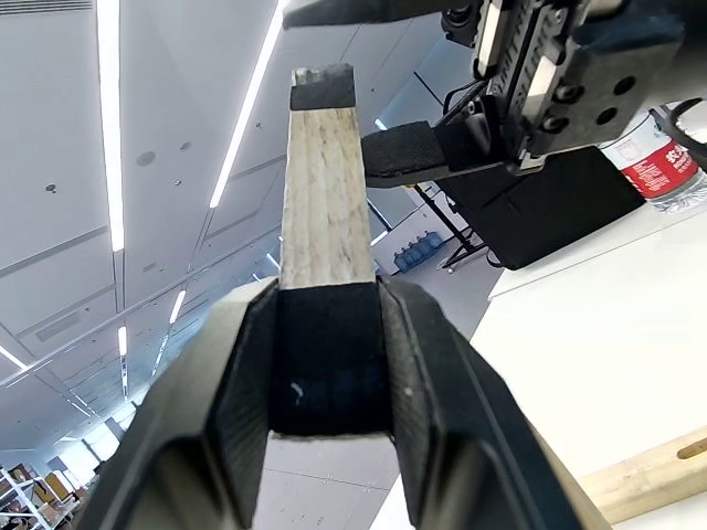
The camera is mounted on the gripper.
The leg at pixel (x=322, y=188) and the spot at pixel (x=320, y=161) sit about 13 millimeters from each other.
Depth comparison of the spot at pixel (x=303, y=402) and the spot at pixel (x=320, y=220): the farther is the spot at pixel (x=320, y=220).
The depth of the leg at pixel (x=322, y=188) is 117 millimeters.
